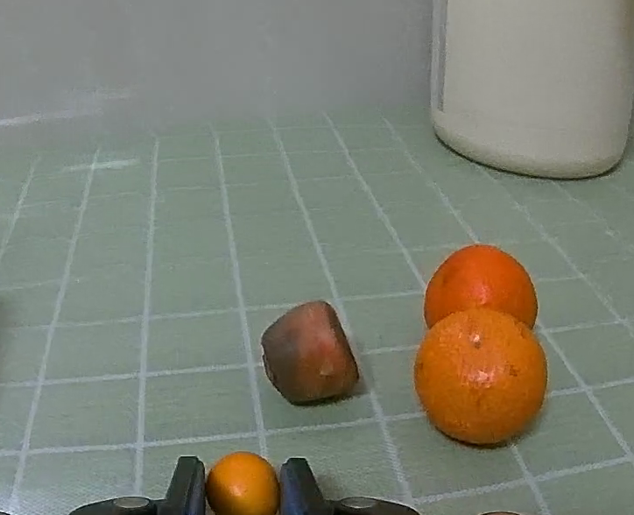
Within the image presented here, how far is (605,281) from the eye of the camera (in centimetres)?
26.7

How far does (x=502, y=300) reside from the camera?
0.202m

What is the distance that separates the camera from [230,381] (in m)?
0.212

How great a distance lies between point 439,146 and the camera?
0.401 m

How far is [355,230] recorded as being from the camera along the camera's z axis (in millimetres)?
303

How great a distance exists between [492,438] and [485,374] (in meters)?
0.020

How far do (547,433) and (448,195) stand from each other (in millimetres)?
171

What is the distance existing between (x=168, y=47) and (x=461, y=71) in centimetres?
19.4

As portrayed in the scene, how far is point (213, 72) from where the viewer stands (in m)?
0.433

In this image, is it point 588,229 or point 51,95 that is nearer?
point 588,229

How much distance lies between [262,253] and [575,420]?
151 millimetres

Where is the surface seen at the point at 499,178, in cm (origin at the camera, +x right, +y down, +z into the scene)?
(10.4, -4.6, 36.1)

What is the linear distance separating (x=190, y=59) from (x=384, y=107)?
141mm

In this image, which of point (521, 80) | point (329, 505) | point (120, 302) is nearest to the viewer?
point (329, 505)

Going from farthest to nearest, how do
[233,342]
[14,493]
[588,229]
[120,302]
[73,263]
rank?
[588,229], [73,263], [120,302], [233,342], [14,493]

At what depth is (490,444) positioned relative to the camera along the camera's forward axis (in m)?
0.187

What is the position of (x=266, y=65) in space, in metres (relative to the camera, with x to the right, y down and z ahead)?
(-0.032, -0.132, 0.436)

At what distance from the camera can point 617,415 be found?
0.642 ft

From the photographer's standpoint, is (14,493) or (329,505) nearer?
(329,505)

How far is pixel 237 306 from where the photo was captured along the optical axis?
250mm

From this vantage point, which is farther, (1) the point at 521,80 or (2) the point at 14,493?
(1) the point at 521,80

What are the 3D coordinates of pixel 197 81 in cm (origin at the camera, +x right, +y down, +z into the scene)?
(-8.0, -12.1, 43.4)

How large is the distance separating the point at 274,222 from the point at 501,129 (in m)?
0.145
